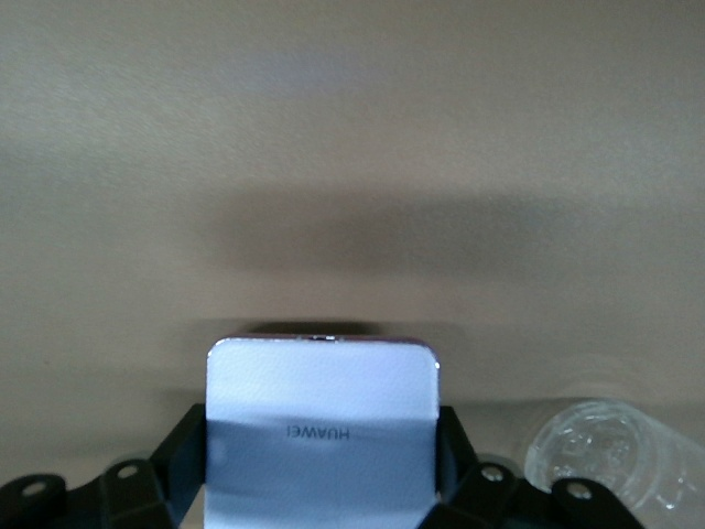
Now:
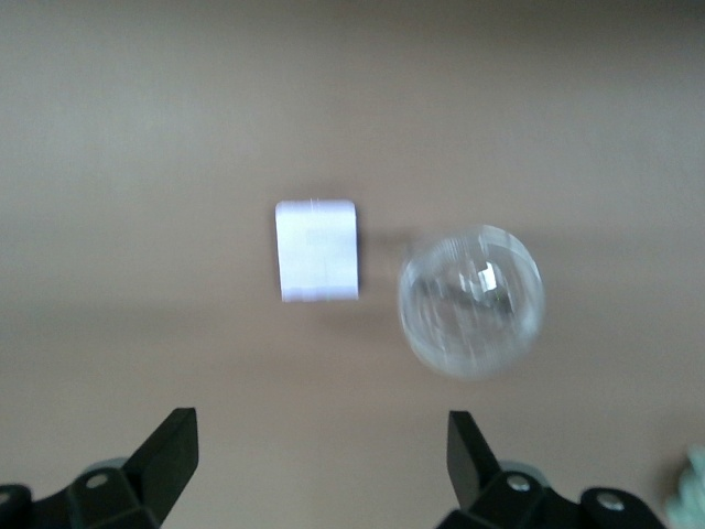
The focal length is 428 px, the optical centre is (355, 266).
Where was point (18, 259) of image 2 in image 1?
out of view
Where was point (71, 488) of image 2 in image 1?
on the gripper
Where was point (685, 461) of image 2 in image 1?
out of view
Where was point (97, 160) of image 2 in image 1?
out of view
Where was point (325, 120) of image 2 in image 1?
[410, 137]
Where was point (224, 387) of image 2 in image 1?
out of view
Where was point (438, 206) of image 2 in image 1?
[642, 350]
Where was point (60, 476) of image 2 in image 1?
out of view
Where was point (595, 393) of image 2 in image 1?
out of view
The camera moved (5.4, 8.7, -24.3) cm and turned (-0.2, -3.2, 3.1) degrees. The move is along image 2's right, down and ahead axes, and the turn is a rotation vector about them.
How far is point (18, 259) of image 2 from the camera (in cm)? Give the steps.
Match in image 1: out of view, so can't triangulate
Depth by eye ≈ 40.3 cm
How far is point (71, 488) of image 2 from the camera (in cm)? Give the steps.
Match in image 1: it moves with the camera, so can't triangulate
Depth by eye ≈ 10.4 cm
